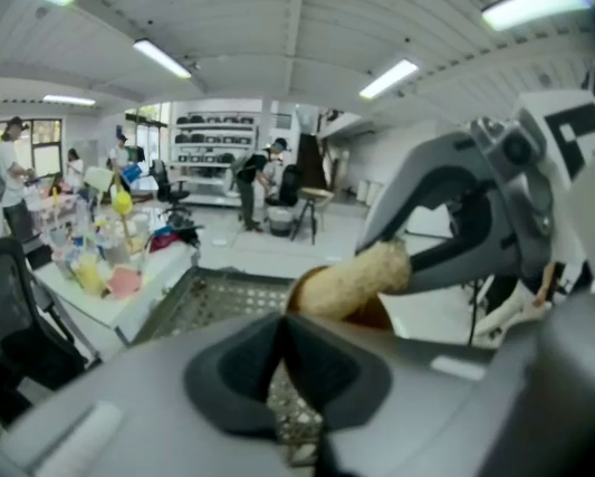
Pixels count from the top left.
estimated depth of the scrubber located at (352, 279) - 0.3 feet
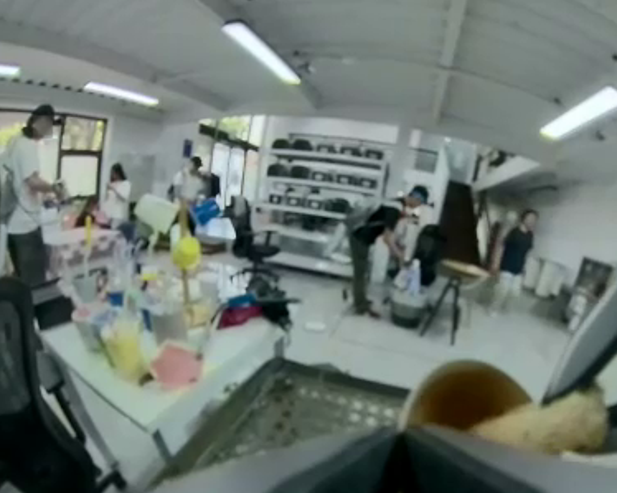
estimated depth of the white table located at (223, 352) - 1.9 feet
